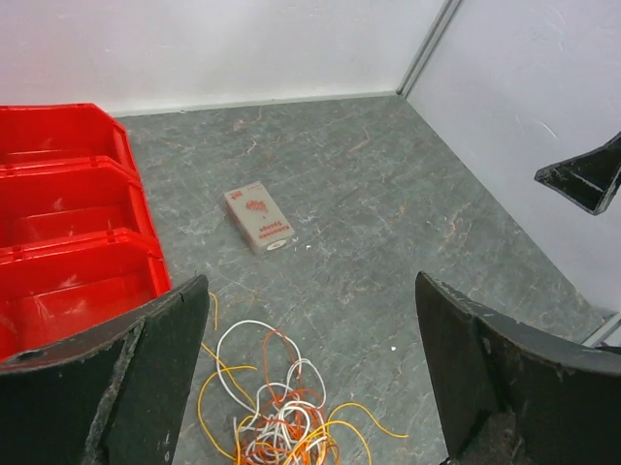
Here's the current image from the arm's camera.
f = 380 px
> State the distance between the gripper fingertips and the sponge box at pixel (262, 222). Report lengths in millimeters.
Distance is 443 mm.
